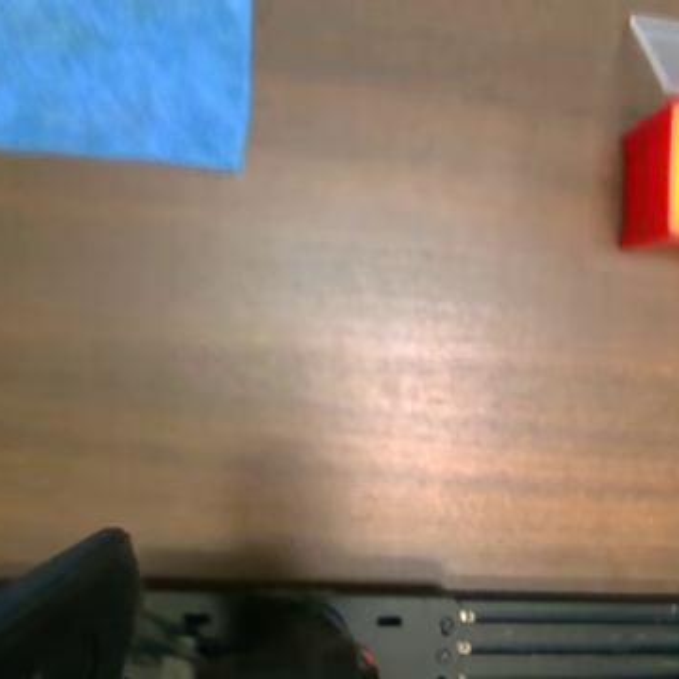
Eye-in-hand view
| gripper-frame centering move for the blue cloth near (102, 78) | 20 cm to the left, then 5 cm up |
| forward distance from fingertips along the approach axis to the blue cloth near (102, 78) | 31 cm |
